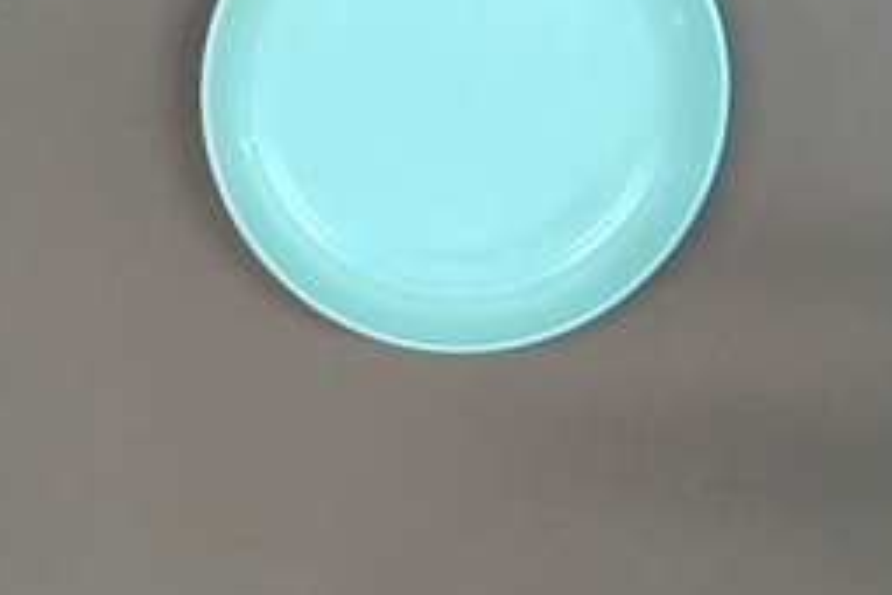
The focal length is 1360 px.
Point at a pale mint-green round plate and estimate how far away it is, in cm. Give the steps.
Location: (463, 54)
Edges: (204, 91), (729, 91)
Span in the image = 729 - 204 = 525 px
Physical span ≈ 19.7 cm
Depth = focal length × physical span / span in the image = 1360 × 19.7 / 525 = 51.0 cm
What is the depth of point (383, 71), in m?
0.527
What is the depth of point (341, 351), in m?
0.559
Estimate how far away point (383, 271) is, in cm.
54.4
